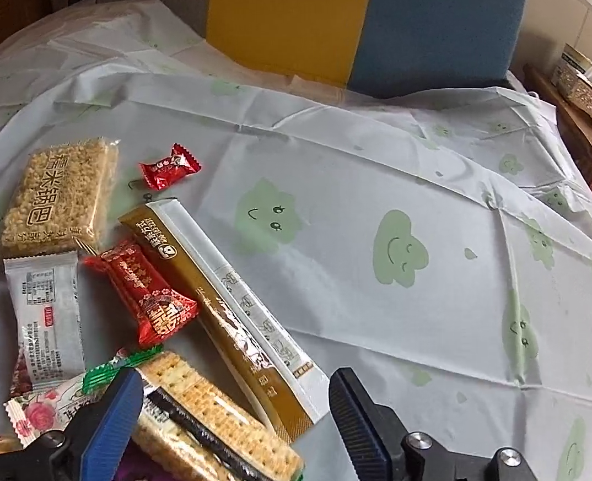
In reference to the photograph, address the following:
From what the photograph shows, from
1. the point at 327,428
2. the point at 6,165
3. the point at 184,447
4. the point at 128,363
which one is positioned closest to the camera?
the point at 184,447

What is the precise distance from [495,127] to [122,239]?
0.676 metres

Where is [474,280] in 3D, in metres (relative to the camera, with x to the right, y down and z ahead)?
(0.140, 0.026, 0.237)

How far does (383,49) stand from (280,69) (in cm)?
25.2

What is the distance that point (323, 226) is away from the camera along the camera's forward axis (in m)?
0.237

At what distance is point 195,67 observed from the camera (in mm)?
587

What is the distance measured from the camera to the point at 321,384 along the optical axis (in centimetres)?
16.8

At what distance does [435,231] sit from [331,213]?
8.9 cm

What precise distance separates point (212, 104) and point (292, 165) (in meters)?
0.107

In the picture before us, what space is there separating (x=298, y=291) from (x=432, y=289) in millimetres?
98

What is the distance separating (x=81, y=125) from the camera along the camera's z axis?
0.256 meters

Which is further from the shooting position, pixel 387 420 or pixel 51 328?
pixel 51 328

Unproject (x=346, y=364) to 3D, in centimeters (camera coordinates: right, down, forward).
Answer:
(3.1, 6.9, 18.2)

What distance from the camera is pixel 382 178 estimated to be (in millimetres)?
279

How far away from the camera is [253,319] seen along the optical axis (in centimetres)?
17.9

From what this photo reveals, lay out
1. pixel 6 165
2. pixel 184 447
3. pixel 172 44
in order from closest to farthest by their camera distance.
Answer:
pixel 184 447 → pixel 6 165 → pixel 172 44

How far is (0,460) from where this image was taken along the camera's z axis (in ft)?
0.142

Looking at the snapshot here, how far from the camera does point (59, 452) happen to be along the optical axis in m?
0.052

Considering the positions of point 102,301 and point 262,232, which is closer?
point 102,301

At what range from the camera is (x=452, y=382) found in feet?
0.609

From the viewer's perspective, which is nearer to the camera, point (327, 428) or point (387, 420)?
point (387, 420)

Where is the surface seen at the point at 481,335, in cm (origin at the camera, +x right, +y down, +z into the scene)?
(13.6, 6.2, 21.0)

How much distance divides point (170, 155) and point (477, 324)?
26.5cm
